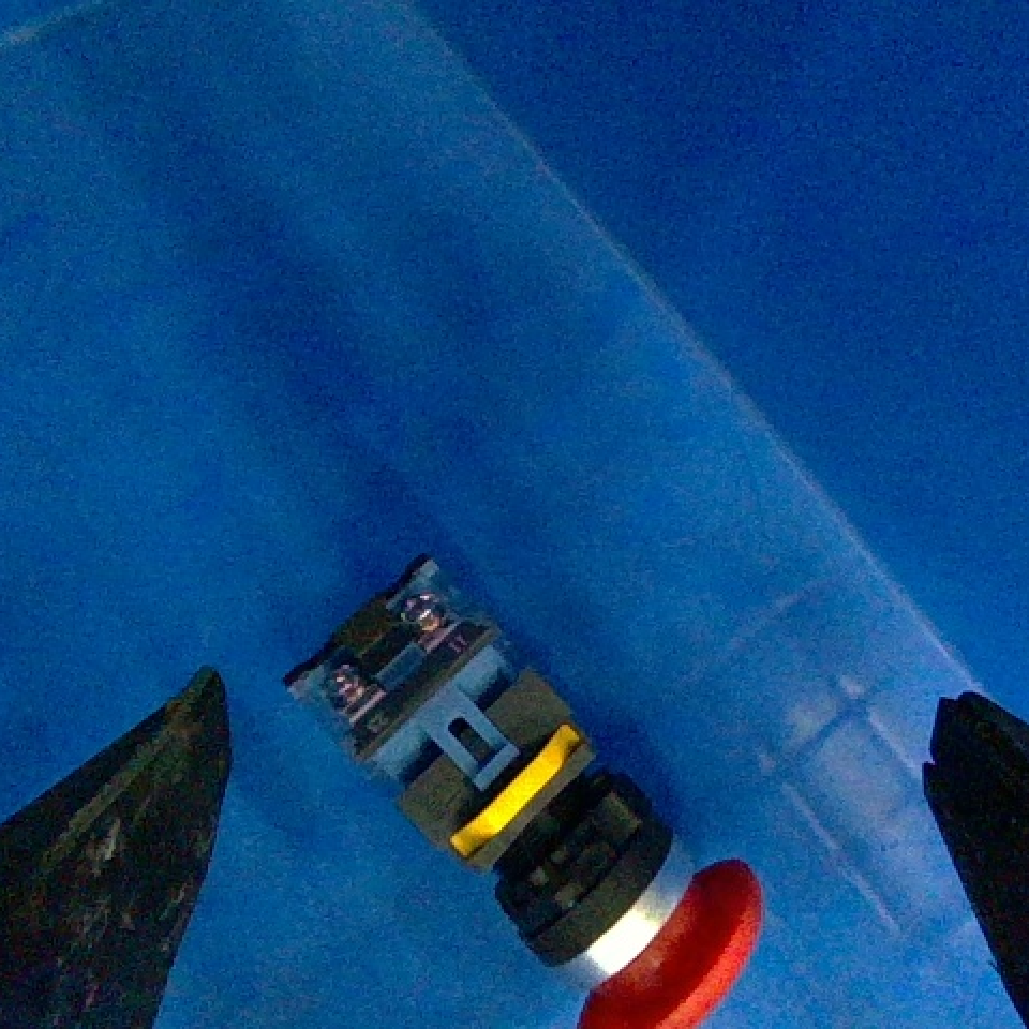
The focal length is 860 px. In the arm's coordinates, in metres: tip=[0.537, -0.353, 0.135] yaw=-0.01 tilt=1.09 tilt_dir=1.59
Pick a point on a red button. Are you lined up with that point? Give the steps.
Red button: at (530, 824)
Spot straight below the gripper: (567, 819)
Gap right in the image ≈ -0.006 m
Gap up in the image ≈ -0.001 m
Image right, in the arm's axes = (cos(yaw), sin(yaw)) = (cos(-0.01), sin(-0.01)) = (1.000, -0.010)
Image up, in the arm's axes = (-sin(yaw), cos(yaw)) = (0.010, 1.000)
Move = gap right · image right + gap up · image up = -0.006 · (1.000, -0.010) + (-0.001) · (0.010, 1.000) = (-0.006, -0.001) m
Target = tip + move = (0.537, -0.353) + (-0.006, -0.001) = (0.531, -0.354) m
Distance to move = √((-0.006)² + (-0.001)²) = 0.006 m
Lined up (within 0.02 m)? 0.006 < 0.02, so yes
